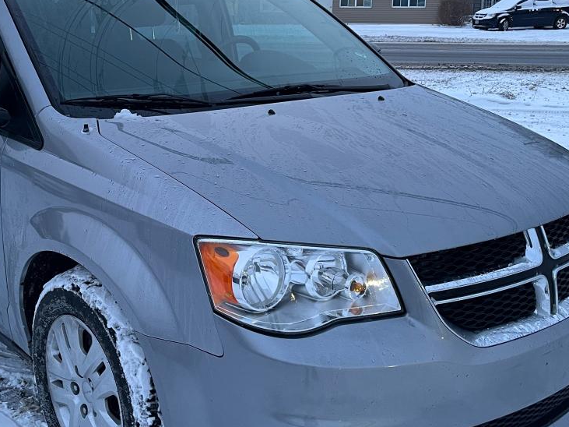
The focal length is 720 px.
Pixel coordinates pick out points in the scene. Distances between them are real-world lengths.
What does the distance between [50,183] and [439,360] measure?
1.32 m

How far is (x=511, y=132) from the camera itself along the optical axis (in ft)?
9.68

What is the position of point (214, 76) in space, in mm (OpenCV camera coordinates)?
(-287, -560, 2928)

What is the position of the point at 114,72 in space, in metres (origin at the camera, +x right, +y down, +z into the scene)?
(-0.65, -0.54, 2.71)

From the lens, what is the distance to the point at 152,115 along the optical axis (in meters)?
2.52

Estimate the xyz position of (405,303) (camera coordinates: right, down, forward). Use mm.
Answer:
(315, 235, 1968)

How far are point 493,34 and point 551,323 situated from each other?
30595 mm

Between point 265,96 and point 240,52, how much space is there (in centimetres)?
42

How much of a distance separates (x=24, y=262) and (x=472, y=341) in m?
1.52

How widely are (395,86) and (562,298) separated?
1372 mm

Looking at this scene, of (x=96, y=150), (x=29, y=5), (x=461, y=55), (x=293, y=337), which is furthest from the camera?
(x=461, y=55)

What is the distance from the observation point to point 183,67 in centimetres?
291

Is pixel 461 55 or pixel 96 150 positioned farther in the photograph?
pixel 461 55

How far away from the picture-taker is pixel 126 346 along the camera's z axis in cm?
211

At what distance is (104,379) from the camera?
7.39 feet

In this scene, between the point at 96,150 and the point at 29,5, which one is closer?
the point at 96,150

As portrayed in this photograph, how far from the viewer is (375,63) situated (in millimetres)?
3598

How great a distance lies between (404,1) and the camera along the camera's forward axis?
41260 millimetres

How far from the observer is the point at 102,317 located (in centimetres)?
216

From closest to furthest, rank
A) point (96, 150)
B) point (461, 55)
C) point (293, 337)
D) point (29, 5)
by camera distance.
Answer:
point (293, 337)
point (96, 150)
point (29, 5)
point (461, 55)

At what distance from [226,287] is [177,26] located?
1582 mm

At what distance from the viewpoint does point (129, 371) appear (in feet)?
6.90
